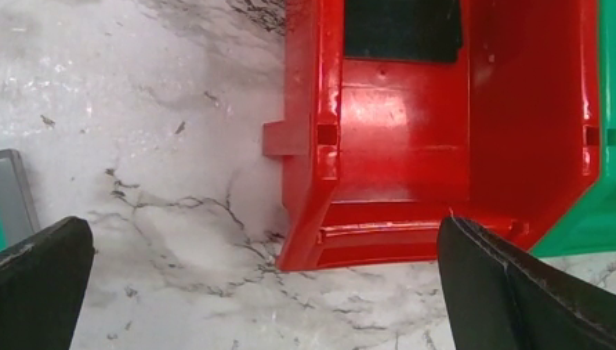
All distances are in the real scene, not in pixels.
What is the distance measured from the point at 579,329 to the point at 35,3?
0.791 feet

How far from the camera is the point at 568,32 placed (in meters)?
0.24

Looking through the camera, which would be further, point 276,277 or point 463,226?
point 276,277

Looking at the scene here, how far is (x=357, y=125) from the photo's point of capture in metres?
0.29

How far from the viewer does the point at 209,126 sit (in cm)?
26.9

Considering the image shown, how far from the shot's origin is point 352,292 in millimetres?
293

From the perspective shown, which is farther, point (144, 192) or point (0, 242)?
point (144, 192)

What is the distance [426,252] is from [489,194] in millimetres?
54

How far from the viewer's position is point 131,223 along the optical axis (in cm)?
26.0

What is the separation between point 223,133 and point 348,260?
80 millimetres

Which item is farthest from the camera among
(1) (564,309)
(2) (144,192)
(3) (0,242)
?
(2) (144,192)

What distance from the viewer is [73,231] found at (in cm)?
13.5

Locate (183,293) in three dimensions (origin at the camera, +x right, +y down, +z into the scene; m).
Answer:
(-0.056, 0.053, 0.268)

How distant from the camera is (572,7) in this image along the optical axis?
0.24 meters

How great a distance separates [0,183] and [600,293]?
0.21 meters

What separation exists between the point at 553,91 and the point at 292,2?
118 millimetres

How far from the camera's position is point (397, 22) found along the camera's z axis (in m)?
0.29

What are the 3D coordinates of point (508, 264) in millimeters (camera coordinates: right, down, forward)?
(36, 16, 109)

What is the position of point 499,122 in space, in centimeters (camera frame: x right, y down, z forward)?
(9.2, -2.5, 28.8)

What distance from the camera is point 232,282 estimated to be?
0.901 ft

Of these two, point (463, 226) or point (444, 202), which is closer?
point (463, 226)

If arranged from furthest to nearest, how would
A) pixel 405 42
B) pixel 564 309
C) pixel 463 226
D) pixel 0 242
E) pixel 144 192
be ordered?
pixel 405 42 → pixel 144 192 → pixel 0 242 → pixel 463 226 → pixel 564 309

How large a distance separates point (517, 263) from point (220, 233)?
0.18 metres
